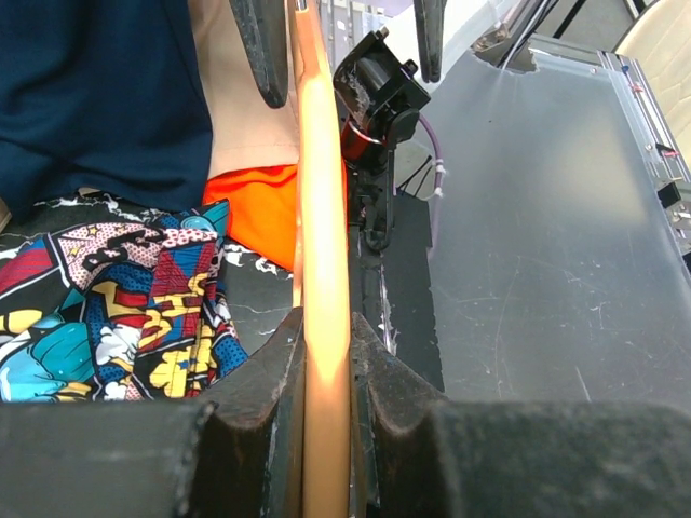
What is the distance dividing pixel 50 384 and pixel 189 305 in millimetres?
114

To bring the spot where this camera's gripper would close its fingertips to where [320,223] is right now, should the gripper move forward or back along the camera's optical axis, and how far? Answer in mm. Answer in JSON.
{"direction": "back", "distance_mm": 33}

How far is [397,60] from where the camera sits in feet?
1.41

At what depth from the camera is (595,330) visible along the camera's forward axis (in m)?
0.54

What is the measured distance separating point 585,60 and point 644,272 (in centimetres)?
41.5

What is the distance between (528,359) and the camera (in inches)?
19.63

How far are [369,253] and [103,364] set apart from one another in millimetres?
275

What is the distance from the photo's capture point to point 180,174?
0.45 meters

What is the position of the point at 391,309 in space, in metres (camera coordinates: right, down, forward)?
(0.047, 0.051, 0.478)

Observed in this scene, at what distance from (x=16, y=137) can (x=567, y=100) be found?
0.74m

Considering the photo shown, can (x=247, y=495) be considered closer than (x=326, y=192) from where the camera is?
Yes

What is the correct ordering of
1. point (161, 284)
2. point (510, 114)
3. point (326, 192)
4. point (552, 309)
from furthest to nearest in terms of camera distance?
point (510, 114) → point (552, 309) → point (161, 284) → point (326, 192)

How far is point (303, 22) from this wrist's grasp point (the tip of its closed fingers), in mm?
98

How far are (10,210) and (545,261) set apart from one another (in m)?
0.57

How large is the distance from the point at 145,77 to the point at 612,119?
2.310 feet

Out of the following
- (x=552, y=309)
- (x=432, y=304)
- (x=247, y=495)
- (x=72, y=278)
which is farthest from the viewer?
(x=552, y=309)

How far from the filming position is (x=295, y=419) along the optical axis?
8.7 centimetres

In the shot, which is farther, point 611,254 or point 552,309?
point 611,254

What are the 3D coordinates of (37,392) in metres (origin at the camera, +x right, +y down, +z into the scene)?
(-0.228, 0.098, 0.335)

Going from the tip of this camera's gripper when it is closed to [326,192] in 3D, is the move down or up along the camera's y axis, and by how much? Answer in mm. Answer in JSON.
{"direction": "up", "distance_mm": 36}

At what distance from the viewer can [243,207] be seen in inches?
18.66

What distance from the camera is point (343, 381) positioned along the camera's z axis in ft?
0.34

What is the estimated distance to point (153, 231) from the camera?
36.3cm

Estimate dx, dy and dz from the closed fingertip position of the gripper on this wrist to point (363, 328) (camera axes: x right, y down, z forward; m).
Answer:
(0.010, -0.001, -0.028)

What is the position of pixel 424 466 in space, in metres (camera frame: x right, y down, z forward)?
(0.007, 0.017, 0.039)

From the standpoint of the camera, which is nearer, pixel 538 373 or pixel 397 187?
pixel 538 373

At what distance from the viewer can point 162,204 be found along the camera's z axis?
1.498 ft
